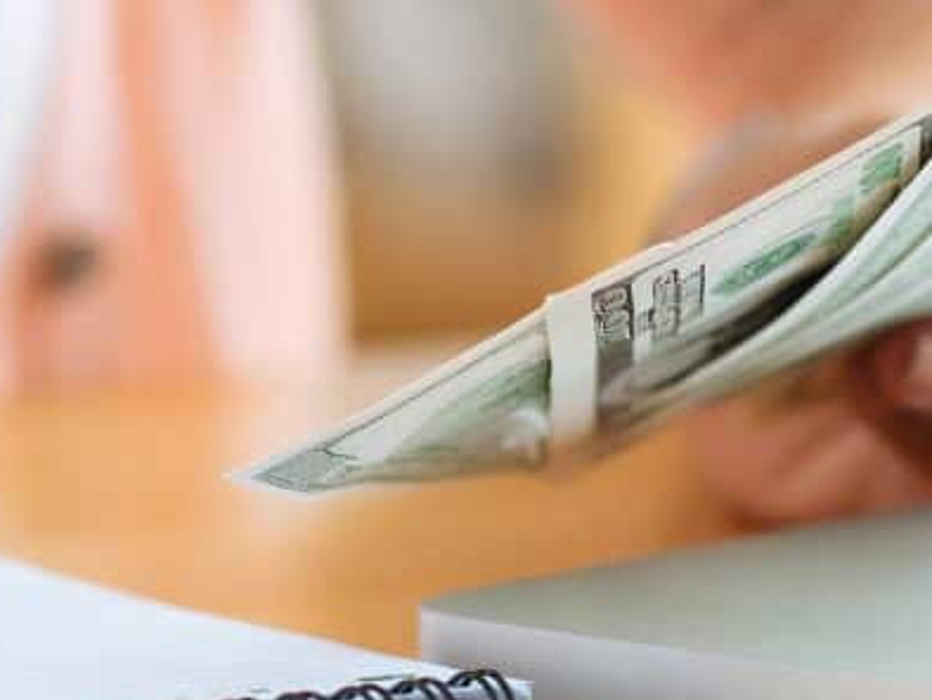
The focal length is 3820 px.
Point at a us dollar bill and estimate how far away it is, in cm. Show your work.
Position in the image: (434, 424)
Endpoints: (237, 478), (547, 379)
Size in the image = sqrt((547 - 237)^2 + (478 - 379)^2) = 325 px
Actual size: about 5.0 cm
Depth = focal length * actual size / size in the image = 3820 * 5.0 / 325 = 58.8 cm
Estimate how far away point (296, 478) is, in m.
0.577
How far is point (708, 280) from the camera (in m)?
0.593
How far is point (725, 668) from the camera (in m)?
0.573
